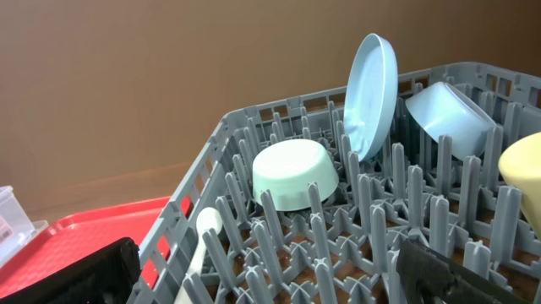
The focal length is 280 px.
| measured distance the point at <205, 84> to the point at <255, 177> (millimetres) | 318 |
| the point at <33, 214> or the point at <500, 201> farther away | point at <33, 214> |
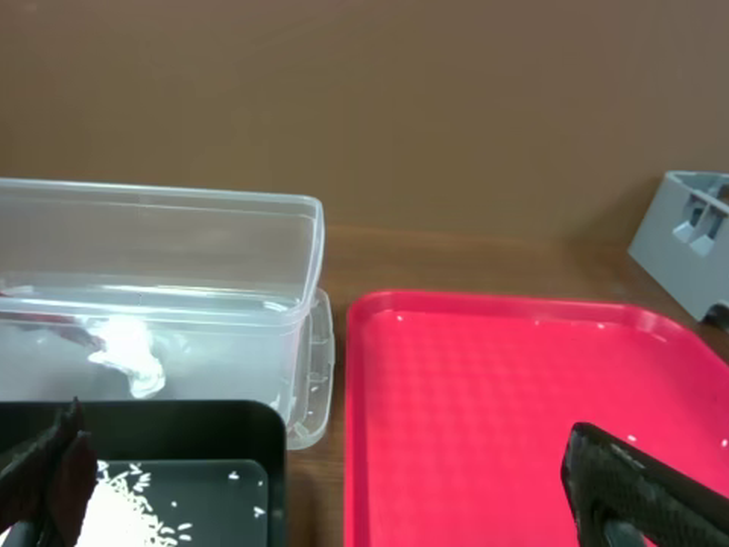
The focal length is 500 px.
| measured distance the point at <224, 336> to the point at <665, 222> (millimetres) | 515 |
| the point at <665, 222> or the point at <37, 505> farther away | point at <665, 222> |
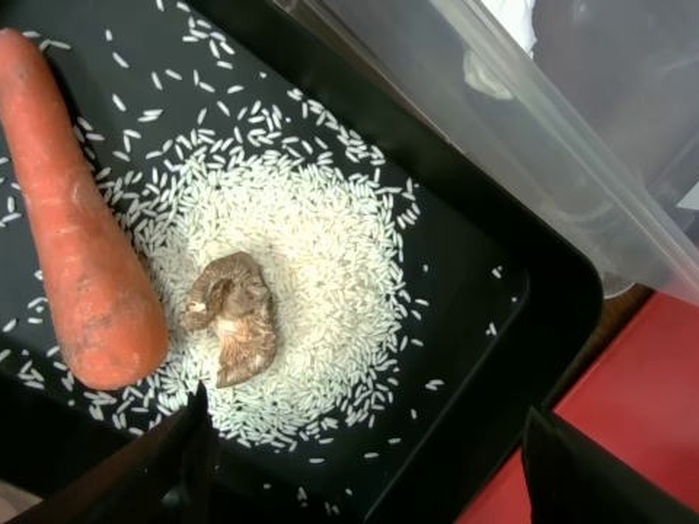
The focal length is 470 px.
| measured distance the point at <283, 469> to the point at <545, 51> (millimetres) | 226 |
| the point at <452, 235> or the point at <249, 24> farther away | point at <452, 235> |
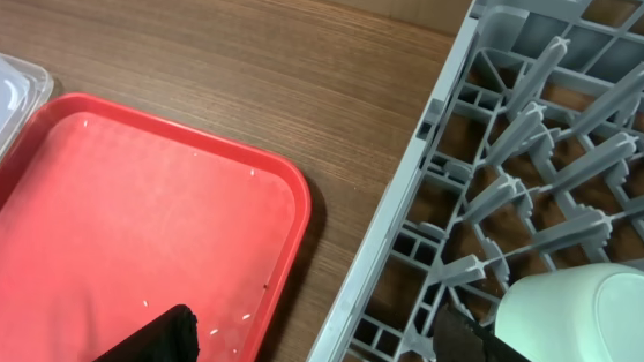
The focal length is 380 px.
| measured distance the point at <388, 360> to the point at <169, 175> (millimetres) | 242 |
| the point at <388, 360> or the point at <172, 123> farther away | point at <172, 123> |
